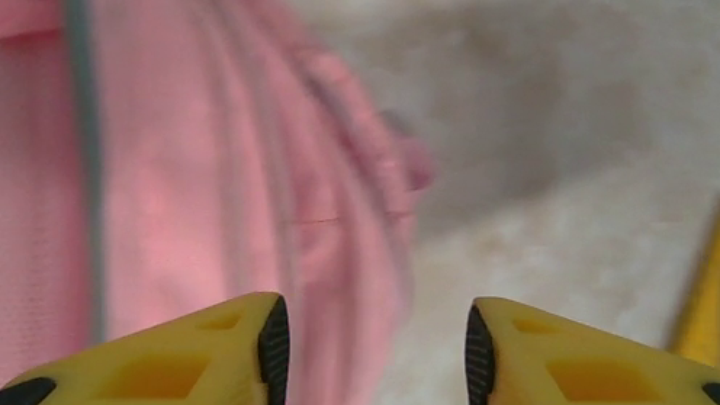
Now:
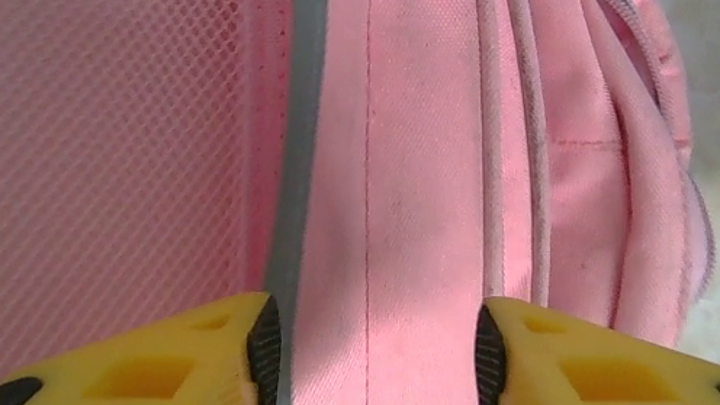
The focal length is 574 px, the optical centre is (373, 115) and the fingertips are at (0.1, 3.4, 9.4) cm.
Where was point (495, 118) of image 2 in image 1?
[245, 213]
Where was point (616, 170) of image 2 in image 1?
[344, 238]
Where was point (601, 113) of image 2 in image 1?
[333, 199]
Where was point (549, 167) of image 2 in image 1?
[294, 242]
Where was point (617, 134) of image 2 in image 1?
[345, 212]
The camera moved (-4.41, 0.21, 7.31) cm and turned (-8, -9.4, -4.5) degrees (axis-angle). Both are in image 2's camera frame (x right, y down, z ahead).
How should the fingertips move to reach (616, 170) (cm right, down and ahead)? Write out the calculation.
In image 1: (344, 238)
Lens distortion: small
With the camera's turn undone = (344, 238) rotated by (8, 9.4, 4.5) degrees = (432, 157)
Shift in x = 432 - 616 = -184 px
Pixels from centre = 432 - 373 = 59 px
Depth = (focal length · move right - pixels from centre · move ahead) / shift = (574 · (-4.41) - 59 · 7.31) / (-184) = (-2531.34 - 431.29) / (-184) = -2962.63 / (-184) = 16.1 cm
Right of the camera = (x - centre x) · depth / focal length = (616 - 373) · 16.1 / 574 = 6.8 cm
Down from the camera = (y - centre y) · depth / focal length = (170 - 115) · 16.1 / 574 = 1.5 cm
Offset = (right, down, depth) - fingertips = (6.8, 1.5, 16.1) - (0.1, 3.4, 9.4) = (6.7, -1.9, 6.7) cm
Would the fingertips close on that exact spot? no
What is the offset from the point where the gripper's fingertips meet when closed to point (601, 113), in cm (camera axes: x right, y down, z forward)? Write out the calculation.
In image 1: (333, 199)
Lens distortion: small
With the camera's turn undone = (333, 199) rotated by (8, 9.4, 4.5) degrees = (424, 119)
Shift in x = 424 - 601 = -177 px
Pixels from centre = 424 - 373 = 51 px
Depth = (focal length · move right - pixels from centre · move ahead) / shift = (574 · (-4.41) - 51 · 7.31) / (-177) = (-2531.34 - 372.81) / (-177) = -2904.15 / (-177) = 16.4 cm
Right of the camera = (x - centre x) · depth / focal length = (601 - 373) · 16.4 / 574 = 6.5 cm
Down from the camera = (y - centre y) · depth / focal length = (113 - 115) · 16.4 / 574 = -0.1 cm
Offset = (right, down, depth) - fingertips = (6.5, -0.1, 16.4) - (0.1, 3.4, 9.4) = (6.4, -3.5, 7.0) cm
Would the fingertips close on that exact spot? no
